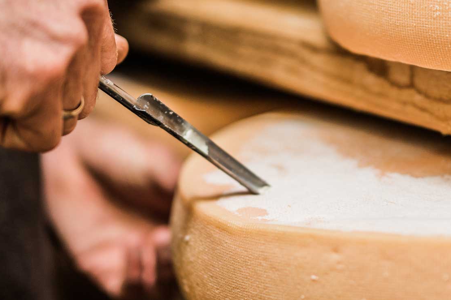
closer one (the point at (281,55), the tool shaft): The tool shaft
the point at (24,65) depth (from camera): 31.2 centimetres
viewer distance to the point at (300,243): 36.6 centimetres
